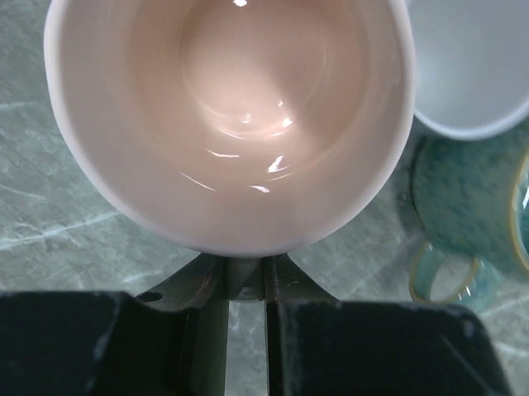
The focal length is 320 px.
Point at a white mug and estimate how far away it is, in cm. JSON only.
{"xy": [241, 125], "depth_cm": 14.1}
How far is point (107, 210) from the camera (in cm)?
20.5
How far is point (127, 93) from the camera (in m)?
0.109
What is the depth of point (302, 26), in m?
0.125
